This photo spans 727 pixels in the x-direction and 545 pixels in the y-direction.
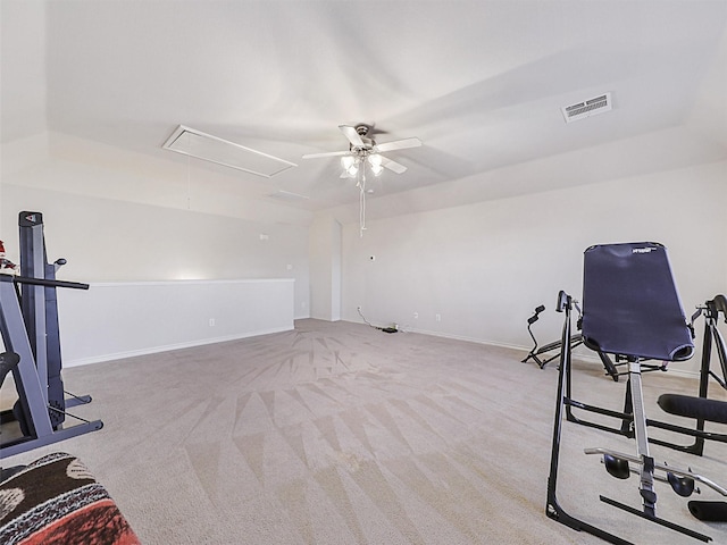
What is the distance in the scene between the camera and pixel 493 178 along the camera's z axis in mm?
4766

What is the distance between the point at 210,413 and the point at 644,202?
5608 mm

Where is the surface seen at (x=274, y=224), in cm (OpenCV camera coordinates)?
(-217, -117, 727)

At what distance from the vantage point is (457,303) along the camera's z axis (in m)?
5.69

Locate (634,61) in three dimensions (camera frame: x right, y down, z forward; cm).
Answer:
(205, -160, 227)

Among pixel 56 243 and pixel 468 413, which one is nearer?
pixel 468 413

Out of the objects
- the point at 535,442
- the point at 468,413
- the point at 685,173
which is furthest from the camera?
the point at 685,173

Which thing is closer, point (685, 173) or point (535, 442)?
point (535, 442)

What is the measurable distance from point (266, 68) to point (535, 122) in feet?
8.92

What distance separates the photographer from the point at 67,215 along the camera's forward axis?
14.4 feet

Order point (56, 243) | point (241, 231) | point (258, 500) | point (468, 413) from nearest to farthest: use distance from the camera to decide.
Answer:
point (258, 500) < point (468, 413) < point (56, 243) < point (241, 231)

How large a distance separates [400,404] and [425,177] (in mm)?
3668

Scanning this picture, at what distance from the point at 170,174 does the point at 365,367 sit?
13.8ft

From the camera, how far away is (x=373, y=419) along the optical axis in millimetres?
2469

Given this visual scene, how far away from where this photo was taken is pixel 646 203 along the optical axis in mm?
3926

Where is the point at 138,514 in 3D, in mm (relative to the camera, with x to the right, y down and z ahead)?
(-1117, 1202, 1484)

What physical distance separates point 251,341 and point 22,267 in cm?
339

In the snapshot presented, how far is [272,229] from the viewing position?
23.8ft

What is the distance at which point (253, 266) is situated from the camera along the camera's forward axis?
690cm

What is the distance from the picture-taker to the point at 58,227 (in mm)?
4332

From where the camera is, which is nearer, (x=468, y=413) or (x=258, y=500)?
(x=258, y=500)

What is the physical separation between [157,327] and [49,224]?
204cm

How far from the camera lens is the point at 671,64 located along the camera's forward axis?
7.48 feet
